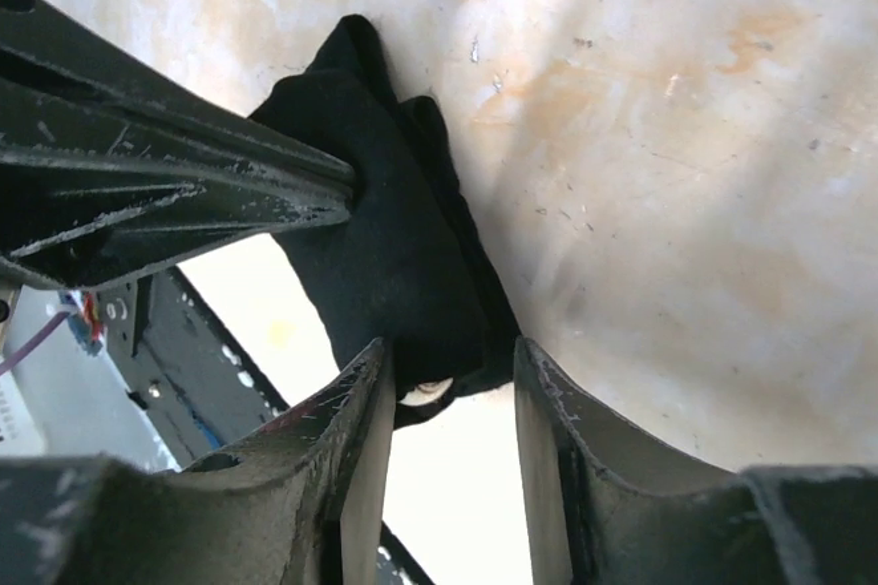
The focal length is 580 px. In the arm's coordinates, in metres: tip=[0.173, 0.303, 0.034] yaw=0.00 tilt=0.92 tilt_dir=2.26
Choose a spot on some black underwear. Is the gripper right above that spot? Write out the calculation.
Black underwear: pixel (387, 253)
Spot straight below the gripper: (456, 349)
Offset right in the image ~ -0.015 m
Offset up in the image ~ 0.024 m
Image right, in the arm's axes = (cos(yaw), sin(yaw)) = (cos(0.00), sin(0.00)) = (1.000, 0.000)
Image up, in the arm's axes = (-sin(yaw), cos(yaw)) = (0.000, 1.000)
Move = offset right * image right + offset up * image up = -0.015 * (1.000, 0.000) + 0.024 * (0.000, 1.000) = (-0.015, 0.024) m
Target = tip + move = (0.173, 0.303) + (-0.015, 0.024) = (0.158, 0.327) m
Distance to move = sqrt((-0.015)**2 + 0.024**2) = 0.028 m
Lined up (within 0.02 m)? 0.028 >= 0.02, so no
